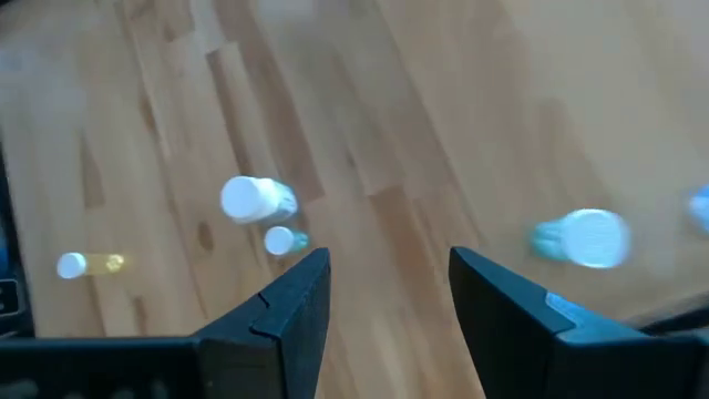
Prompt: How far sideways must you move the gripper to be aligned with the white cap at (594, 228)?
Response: Close to 96 mm to the right.

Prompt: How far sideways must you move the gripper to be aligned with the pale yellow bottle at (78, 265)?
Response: For the pale yellow bottle at (78, 265): 308 mm to the left.

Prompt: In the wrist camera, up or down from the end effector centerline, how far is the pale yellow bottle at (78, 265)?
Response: Jog 139 mm down.

